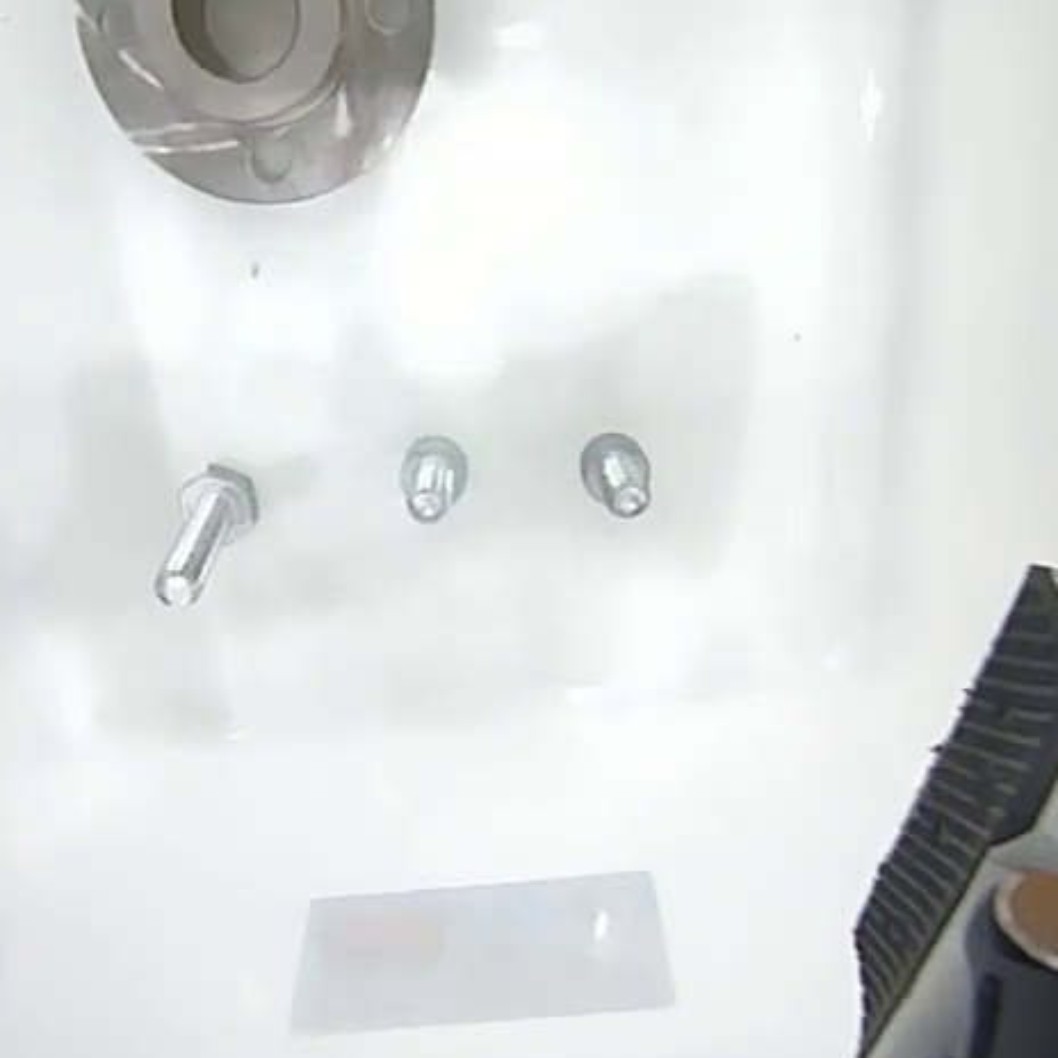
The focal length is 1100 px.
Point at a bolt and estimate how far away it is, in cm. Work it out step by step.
Location: (220, 505)
Opposite edges: (189, 605), (230, 470)
Apparent span = sqrt((230 - 189)**2 + (605 - 470)**2) = 141 px
Real span ~ 2.7 cm
Distance from the camera = focal length * real span / apparent span = 1100 * 2.7 / 141 = 21.1 cm
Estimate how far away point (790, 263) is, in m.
0.19
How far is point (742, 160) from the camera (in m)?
0.18
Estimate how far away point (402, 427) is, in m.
0.21
